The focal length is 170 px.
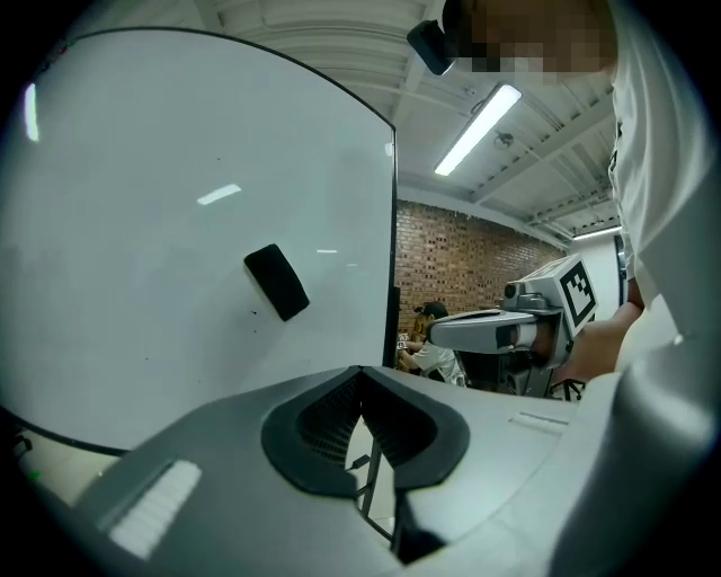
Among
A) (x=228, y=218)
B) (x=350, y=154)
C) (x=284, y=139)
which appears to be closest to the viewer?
(x=228, y=218)

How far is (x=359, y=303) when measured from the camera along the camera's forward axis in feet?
1.275

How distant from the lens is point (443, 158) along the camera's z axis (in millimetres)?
1398

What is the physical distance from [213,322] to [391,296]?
15.51 inches

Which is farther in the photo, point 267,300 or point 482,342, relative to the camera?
point 267,300

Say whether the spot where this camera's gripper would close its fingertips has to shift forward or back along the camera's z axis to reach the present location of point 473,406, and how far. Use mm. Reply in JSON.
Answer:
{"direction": "back", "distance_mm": 60}

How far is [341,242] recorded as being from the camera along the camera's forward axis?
352 millimetres

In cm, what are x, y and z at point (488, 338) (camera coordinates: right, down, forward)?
(11.0, 4.5, 12.4)

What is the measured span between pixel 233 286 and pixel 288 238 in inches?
4.73

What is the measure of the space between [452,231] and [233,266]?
2684 mm

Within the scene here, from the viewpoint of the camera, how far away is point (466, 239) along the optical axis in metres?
2.301

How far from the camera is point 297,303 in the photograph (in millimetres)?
268

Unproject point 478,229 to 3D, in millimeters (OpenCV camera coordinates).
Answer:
(1854, -912, 2322)

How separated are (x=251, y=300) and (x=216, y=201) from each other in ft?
0.536

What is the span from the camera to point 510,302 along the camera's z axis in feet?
0.542

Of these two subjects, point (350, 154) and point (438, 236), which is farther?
point (438, 236)

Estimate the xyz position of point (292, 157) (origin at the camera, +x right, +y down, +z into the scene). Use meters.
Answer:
(-0.133, -0.250, 0.268)

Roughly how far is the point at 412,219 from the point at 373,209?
2.069m

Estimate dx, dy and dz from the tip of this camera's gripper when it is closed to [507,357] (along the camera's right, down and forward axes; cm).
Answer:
(15.6, 2.7, 3.9)

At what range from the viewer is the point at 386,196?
451mm

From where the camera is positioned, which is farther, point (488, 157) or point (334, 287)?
point (488, 157)

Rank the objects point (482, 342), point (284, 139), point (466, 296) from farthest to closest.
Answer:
point (466, 296) > point (284, 139) > point (482, 342)

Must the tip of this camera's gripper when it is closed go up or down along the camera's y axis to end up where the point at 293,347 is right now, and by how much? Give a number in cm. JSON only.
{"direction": "down", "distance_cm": 5.6}

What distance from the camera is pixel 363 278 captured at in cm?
39.5

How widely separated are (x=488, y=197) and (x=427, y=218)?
1.095 meters

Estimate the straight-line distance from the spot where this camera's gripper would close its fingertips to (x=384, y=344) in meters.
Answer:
0.356

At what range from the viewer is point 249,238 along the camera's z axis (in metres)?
0.232
